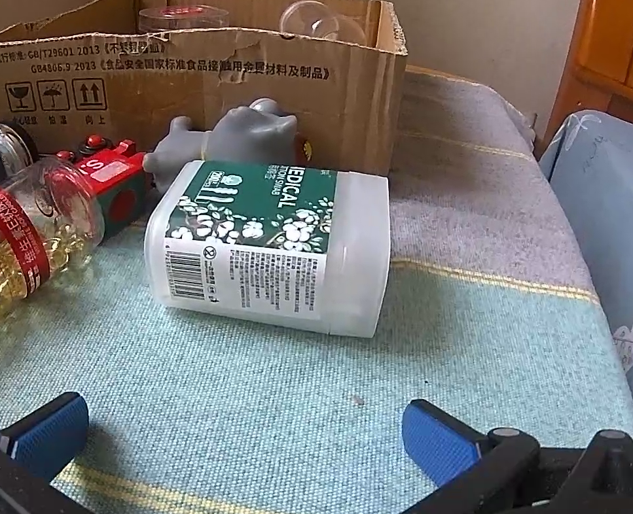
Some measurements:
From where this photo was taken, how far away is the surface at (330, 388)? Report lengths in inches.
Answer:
The depth is 6.3 in.
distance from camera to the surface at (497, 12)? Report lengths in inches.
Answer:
It's 37.4 in away.
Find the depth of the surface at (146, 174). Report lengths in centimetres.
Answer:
It's roughly 21.5 cm from the lens.
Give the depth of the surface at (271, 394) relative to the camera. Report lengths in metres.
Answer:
The depth is 0.156 m.
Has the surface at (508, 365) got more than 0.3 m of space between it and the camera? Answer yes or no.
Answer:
No
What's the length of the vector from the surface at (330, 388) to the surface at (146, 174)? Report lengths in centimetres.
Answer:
13.0 cm or so.
